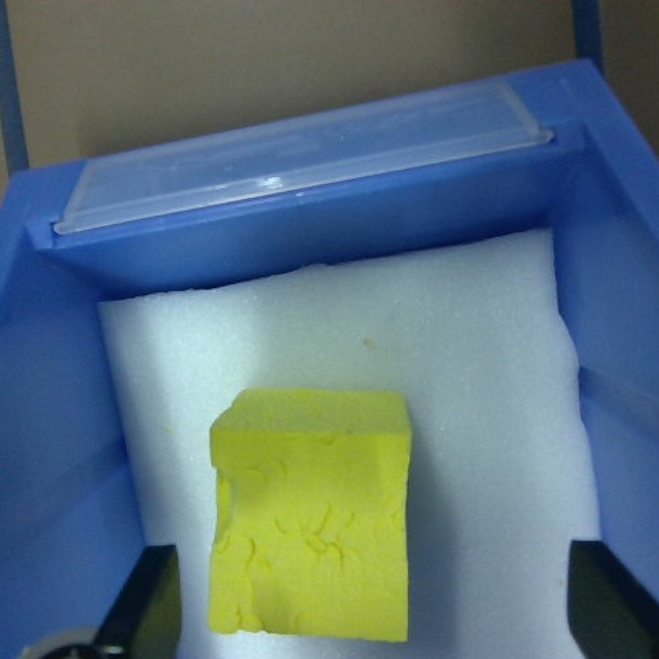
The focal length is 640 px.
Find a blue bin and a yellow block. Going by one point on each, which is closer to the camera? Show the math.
Blue bin: pixel (8, 532), depth ≈ 17.3 cm
Yellow block: pixel (310, 463), depth ≈ 19.4 cm
Compare the depths: 17.3 < 19.4
Answer: blue bin
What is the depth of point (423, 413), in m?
0.231
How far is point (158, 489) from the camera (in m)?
0.242
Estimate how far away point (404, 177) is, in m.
0.191
